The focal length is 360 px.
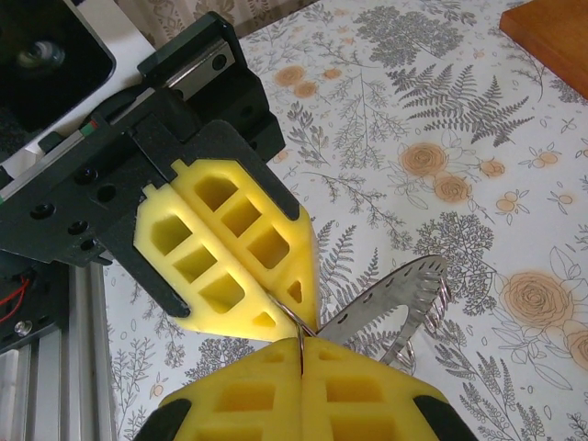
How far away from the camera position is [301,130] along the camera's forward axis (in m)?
0.39

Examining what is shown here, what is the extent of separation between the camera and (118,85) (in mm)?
119

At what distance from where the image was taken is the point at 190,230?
10.5 cm

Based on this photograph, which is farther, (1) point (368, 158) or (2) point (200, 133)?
(1) point (368, 158)

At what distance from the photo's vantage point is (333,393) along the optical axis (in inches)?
2.79

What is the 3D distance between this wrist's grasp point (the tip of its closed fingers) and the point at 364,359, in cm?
2.2

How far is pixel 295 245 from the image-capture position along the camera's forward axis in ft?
0.36

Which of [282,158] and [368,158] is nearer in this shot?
[368,158]

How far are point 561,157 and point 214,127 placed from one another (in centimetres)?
30.7

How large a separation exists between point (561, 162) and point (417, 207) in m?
0.12

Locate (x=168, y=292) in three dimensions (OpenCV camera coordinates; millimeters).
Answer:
(-37, 21, 104)

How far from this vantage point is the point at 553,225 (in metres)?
0.26

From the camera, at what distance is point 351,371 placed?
72 mm

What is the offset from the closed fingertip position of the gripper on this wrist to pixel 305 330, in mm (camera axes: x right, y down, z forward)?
(1, -3, 12)

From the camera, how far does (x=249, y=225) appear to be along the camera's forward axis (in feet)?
0.37

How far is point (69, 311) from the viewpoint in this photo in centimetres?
33.3

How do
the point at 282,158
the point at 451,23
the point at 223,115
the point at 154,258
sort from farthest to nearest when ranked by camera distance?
the point at 451,23 > the point at 282,158 > the point at 223,115 > the point at 154,258

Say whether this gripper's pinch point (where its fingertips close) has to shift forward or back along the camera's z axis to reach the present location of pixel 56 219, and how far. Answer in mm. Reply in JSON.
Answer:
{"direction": "forward", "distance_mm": 18}

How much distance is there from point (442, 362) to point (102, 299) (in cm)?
29.5

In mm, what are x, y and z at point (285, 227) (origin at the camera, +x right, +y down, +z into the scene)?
(-3, 2, 108)

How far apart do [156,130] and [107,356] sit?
26.4 cm

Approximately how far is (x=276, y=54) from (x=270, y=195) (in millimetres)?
439

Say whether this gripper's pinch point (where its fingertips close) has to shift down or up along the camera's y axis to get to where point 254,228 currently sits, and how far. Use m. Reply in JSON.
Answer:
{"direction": "up", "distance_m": 0.033}

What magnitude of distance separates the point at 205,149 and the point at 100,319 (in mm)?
283

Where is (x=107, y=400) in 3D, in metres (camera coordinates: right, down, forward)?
(-0.149, 0.141, 0.279)

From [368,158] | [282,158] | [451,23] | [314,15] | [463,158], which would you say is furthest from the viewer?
[314,15]

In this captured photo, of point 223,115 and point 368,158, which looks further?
point 368,158
